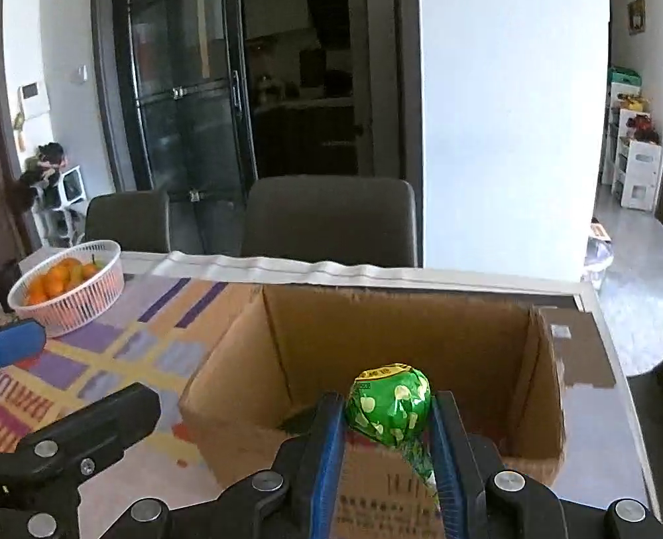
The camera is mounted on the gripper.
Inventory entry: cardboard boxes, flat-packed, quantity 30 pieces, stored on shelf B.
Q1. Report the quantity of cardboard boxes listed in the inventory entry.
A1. The entry lists 30 pieces.

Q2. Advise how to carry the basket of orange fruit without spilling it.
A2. Keep it level and upright.

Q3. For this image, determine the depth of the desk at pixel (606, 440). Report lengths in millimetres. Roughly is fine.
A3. 312 mm.

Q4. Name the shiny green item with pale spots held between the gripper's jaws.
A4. A wrapped lollipop

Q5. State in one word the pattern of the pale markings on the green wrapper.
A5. Spots

